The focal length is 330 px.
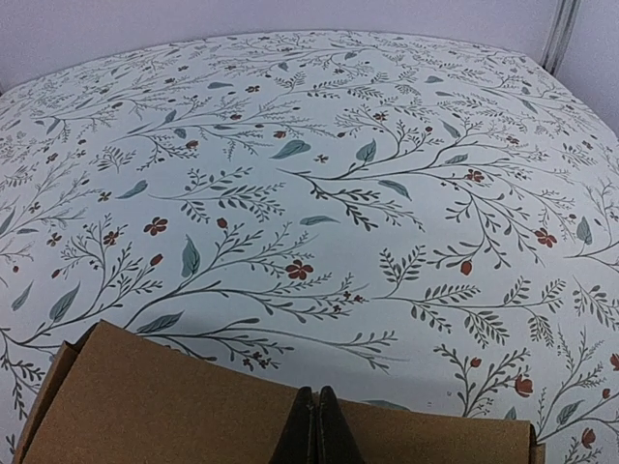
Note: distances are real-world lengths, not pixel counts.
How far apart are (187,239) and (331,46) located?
0.368 m

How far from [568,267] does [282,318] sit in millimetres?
198

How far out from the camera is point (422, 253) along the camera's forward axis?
0.639 ft

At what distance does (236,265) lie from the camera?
0.625 ft

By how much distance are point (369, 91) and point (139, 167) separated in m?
0.243

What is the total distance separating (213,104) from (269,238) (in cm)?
19.2

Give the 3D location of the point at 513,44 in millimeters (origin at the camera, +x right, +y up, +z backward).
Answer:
(390, 356, -484)

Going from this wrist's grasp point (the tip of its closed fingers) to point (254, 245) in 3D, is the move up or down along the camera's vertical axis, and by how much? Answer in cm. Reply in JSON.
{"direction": "up", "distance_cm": 4.3}

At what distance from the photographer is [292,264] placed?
0.626ft

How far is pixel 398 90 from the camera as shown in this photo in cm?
33.5

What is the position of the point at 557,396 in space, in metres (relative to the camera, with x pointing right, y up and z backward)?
(0.136, -0.092, -0.130)

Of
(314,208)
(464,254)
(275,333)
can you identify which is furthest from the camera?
(314,208)

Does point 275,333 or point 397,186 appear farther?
point 397,186

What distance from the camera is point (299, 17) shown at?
0.474m

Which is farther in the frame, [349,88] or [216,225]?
[349,88]

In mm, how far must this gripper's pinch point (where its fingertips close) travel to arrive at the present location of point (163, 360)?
57

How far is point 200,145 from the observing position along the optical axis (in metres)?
0.269

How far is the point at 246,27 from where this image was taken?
19.00 inches

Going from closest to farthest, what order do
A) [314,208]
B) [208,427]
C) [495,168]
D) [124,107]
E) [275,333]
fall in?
[208,427], [275,333], [314,208], [495,168], [124,107]

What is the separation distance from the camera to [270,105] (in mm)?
310

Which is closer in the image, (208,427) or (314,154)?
(208,427)

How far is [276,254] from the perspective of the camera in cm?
19.5

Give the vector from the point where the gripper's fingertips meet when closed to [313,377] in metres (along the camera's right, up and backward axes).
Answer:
(0.000, -0.019, -0.055)

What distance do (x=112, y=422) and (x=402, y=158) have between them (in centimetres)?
25.4

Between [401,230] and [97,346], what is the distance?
0.592 feet

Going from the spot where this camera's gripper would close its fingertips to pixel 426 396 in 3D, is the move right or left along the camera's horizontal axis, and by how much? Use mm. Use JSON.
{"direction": "right", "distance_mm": 55}

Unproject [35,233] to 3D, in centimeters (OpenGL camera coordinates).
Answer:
(-22.8, -0.3, -20.7)
